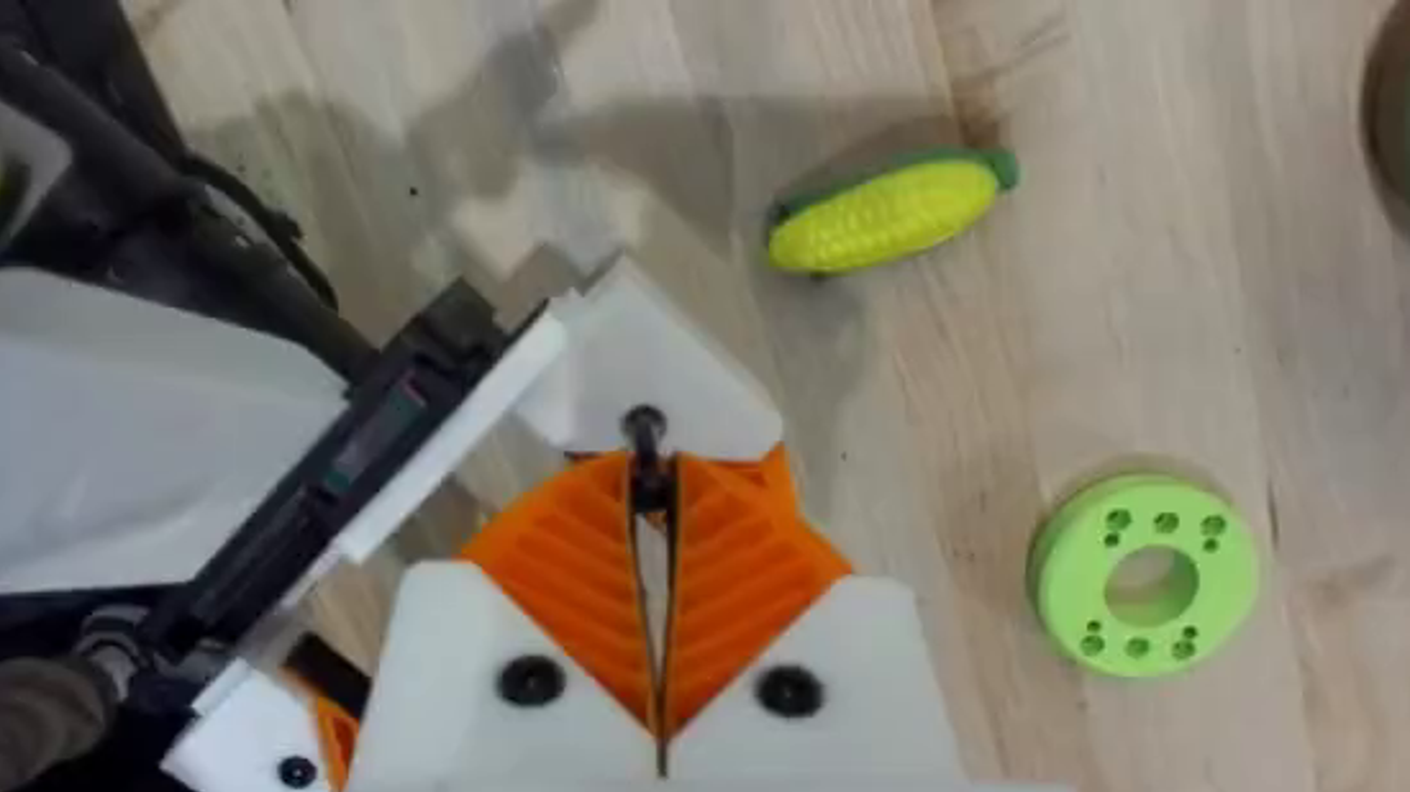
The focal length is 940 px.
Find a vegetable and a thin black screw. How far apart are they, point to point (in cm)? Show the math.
Vegetable: pixel (888, 211), depth: about 34.0 cm
Thin black screw: pixel (644, 429), depth: about 20.5 cm
Gap in the image plane: about 12.1 cm
Depth gap = 34.0 - 20.5 = 13.5 cm
Total distance = sqrt(gap in the image plane^2 + depth gap^2) = sqrt(12.1^2 + 13.5^2) = 18.1 cm
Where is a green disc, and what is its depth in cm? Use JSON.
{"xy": [1142, 570], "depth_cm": 40.8}
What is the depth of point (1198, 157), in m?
0.361
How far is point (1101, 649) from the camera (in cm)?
40.1
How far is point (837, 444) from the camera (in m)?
0.398
